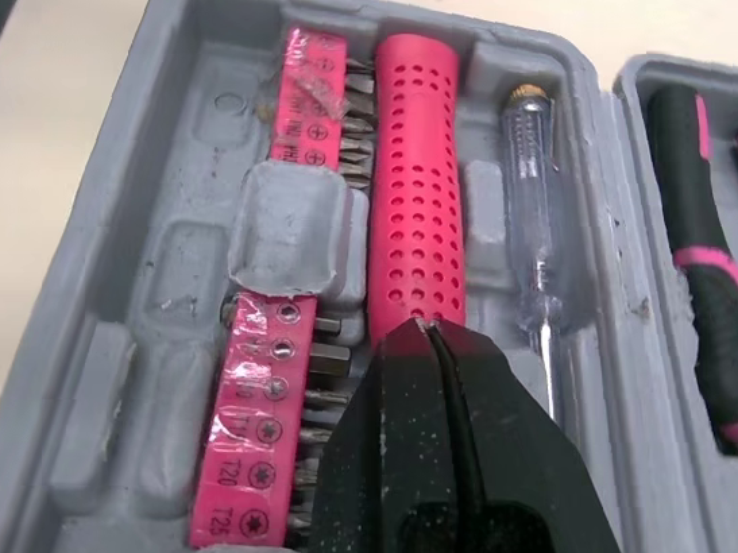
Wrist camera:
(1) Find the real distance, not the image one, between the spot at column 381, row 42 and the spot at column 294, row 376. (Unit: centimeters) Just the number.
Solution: 9.9
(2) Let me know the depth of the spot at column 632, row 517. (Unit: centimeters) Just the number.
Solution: 9.4
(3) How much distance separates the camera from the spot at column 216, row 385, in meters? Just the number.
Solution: 0.103
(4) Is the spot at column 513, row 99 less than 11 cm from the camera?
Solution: No.
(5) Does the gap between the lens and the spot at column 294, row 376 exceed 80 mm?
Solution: Yes.
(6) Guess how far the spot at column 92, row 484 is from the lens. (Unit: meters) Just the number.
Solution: 0.093
